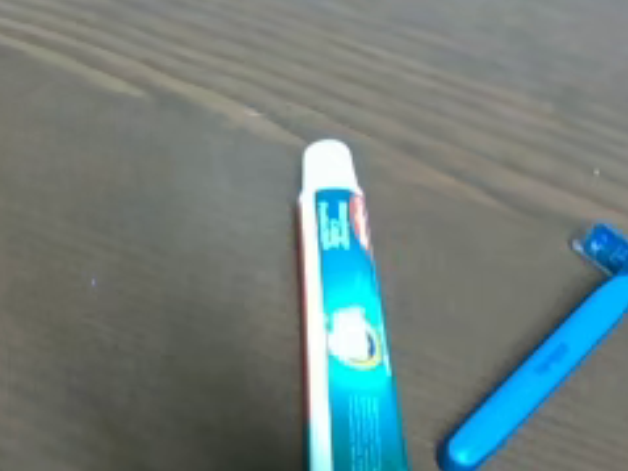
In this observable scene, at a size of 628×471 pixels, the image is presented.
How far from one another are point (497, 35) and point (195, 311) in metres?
0.207

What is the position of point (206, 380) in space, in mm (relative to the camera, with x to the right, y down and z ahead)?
(-32, 42, 244)

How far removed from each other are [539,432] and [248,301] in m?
0.093

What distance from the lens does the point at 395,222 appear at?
0.303 m

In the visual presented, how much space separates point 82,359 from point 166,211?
2.49 inches

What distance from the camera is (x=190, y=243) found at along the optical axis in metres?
0.275

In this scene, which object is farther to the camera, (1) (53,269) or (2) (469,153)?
(2) (469,153)

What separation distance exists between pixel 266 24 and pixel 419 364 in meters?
0.166

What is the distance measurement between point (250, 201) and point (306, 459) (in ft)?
0.310

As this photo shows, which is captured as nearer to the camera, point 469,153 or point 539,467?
point 539,467

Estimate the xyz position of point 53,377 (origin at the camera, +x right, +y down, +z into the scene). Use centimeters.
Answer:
(-7.3, 4.0, 23.2)

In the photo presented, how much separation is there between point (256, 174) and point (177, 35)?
0.262ft

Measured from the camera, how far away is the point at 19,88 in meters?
0.301

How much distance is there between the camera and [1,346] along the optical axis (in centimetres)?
23.3

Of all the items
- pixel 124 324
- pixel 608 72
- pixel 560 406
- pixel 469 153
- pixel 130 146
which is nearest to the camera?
pixel 124 324

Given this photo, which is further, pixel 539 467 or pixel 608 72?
pixel 608 72

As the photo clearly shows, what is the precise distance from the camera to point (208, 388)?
0.797ft

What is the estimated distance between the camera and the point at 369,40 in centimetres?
36.7

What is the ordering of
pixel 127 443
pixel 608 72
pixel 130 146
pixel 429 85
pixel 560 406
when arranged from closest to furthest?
1. pixel 127 443
2. pixel 560 406
3. pixel 130 146
4. pixel 429 85
5. pixel 608 72

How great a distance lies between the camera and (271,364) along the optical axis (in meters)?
0.253

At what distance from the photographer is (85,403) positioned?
22.9 cm

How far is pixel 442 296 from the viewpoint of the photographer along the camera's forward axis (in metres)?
0.287

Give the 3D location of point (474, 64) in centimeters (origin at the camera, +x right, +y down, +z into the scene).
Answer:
(6.5, -7.1, 37.4)
